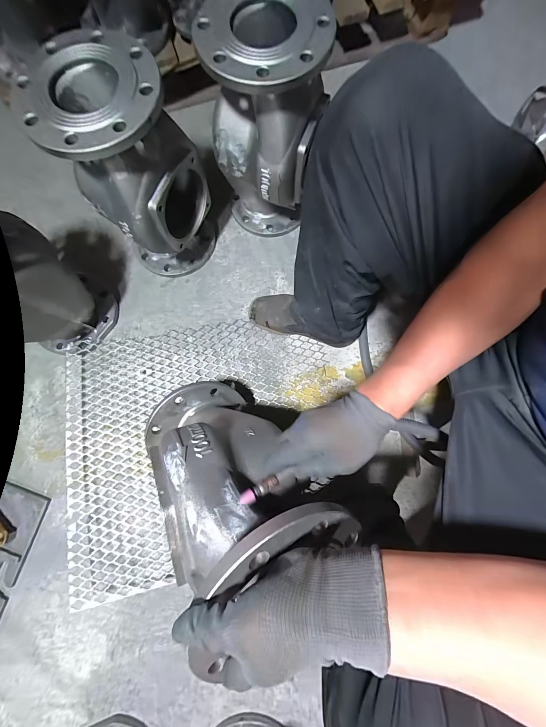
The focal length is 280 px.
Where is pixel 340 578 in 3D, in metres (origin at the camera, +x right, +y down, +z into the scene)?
(0.051, 0.164, 0.217)

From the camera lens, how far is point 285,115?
18.42 inches

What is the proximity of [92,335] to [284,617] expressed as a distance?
27.91 inches

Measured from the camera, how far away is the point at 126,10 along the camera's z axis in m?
0.610

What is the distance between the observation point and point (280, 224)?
76.3 cm

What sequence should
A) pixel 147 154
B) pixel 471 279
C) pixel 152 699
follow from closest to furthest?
1. pixel 471 279
2. pixel 147 154
3. pixel 152 699

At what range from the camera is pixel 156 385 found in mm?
686

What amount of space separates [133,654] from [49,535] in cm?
30.8

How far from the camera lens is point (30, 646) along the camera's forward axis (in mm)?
599

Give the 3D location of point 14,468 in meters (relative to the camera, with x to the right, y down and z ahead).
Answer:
(-0.607, 0.246, 0.668)

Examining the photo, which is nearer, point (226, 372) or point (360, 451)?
point (360, 451)

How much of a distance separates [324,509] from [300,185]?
0.616 metres

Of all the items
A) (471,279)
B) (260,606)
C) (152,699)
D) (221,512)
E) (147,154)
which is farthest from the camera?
(152,699)

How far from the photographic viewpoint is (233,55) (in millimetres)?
415

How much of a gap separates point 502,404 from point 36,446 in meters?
0.899

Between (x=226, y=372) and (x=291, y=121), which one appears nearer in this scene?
(x=291, y=121)

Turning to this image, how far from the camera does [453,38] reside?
878 millimetres

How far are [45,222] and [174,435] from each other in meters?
0.763

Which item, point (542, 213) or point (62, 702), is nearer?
point (542, 213)

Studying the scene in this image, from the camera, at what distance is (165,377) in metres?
0.691

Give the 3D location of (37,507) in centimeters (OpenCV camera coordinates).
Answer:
(-53.1, 32.4, 64.1)

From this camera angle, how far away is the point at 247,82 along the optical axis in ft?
1.334

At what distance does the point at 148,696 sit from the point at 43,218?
113.8 cm
